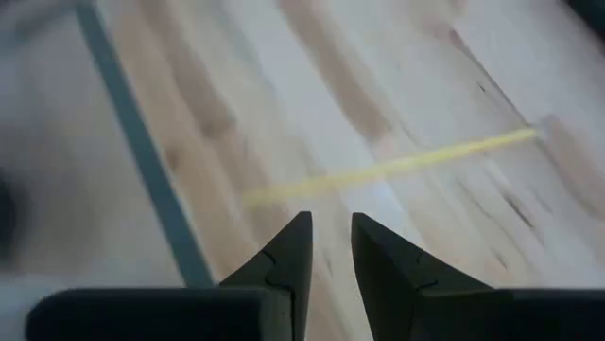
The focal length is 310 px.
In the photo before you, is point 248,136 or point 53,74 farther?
point 53,74

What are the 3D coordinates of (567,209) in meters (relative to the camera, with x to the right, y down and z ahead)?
(0.222, 0.032, 0.255)

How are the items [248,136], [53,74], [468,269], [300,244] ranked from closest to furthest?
[300,244]
[468,269]
[248,136]
[53,74]

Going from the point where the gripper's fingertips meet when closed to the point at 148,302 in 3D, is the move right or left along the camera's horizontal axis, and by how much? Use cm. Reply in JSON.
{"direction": "left", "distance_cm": 2.8}

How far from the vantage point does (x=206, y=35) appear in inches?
12.95

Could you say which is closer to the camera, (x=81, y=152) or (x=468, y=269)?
(x=468, y=269)

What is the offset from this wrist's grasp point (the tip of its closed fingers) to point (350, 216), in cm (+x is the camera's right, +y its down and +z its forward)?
(3.1, 2.2, 16.8)

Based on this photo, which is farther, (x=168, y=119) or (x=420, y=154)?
(x=168, y=119)

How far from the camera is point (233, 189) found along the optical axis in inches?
11.70

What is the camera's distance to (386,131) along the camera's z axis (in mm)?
284

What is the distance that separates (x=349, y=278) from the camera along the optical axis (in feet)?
0.885

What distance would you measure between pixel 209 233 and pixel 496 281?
0.843ft

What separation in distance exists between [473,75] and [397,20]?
0.296 ft

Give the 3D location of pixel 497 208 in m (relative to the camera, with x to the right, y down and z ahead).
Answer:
(0.167, 0.032, 0.262)

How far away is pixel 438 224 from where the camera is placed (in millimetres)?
266

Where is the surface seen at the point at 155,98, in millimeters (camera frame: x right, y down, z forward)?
(-158, -78, 325)

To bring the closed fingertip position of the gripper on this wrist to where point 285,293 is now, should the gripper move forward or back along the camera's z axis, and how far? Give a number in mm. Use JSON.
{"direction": "back", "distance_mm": 57}

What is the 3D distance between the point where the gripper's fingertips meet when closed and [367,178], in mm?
177

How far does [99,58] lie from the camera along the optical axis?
34.1 centimetres

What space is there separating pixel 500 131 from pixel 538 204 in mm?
69

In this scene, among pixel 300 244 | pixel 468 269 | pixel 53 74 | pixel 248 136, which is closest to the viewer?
pixel 300 244

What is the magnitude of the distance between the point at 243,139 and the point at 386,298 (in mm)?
252

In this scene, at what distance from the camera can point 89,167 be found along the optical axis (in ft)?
1.055

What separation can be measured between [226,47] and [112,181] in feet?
0.601

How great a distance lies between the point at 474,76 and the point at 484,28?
0.050 m

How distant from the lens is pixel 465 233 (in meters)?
0.263

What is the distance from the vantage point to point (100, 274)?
0.988 feet
